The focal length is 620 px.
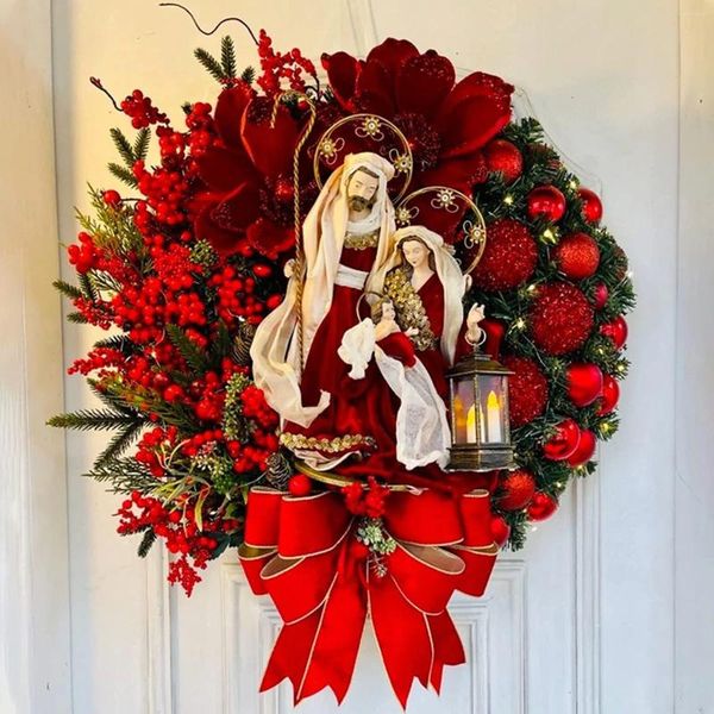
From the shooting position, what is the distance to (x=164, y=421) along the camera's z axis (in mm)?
891

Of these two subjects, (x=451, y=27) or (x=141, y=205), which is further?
(x=451, y=27)

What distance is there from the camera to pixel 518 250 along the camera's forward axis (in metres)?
0.91

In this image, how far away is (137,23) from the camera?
1.15 m

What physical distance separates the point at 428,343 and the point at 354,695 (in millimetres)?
733

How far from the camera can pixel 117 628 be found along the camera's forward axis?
1.17m

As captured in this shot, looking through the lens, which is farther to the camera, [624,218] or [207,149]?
[624,218]

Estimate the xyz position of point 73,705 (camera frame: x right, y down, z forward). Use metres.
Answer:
(-0.54, 0.66, 1.18)

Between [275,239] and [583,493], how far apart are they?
0.76 meters

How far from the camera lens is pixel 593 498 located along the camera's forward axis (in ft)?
3.91

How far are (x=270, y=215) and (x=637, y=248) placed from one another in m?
0.73

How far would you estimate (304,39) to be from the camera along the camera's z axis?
3.78 ft

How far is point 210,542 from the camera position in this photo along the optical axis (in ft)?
2.89

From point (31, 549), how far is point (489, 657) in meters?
0.86

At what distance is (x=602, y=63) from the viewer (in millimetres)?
1181

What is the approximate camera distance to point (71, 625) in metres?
1.17

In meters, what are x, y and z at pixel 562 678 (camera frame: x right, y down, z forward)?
(0.40, 0.63, 1.21)

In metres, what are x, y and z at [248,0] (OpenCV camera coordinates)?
(-0.20, -0.66, 1.15)

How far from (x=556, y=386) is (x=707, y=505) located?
53cm

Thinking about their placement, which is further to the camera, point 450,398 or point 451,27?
point 451,27

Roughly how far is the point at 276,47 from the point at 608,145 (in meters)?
0.65
